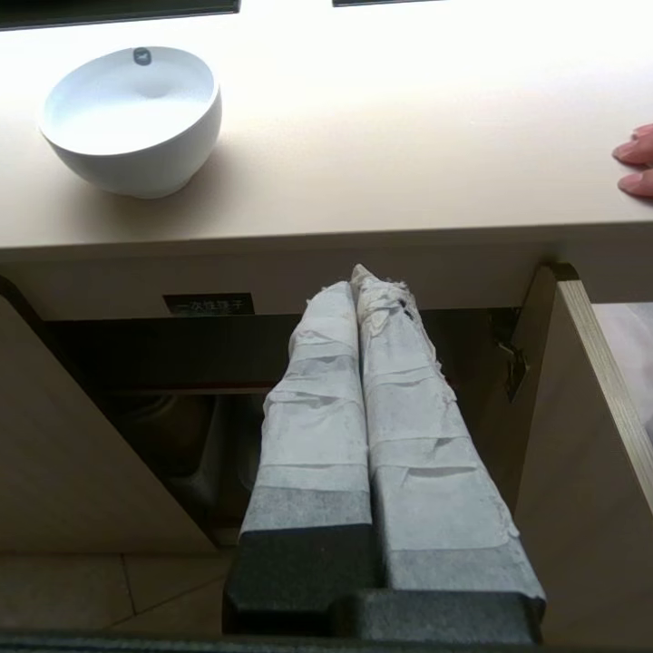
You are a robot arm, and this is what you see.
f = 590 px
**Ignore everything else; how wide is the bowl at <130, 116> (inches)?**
4.4

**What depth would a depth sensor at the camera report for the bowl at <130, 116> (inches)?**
16.2

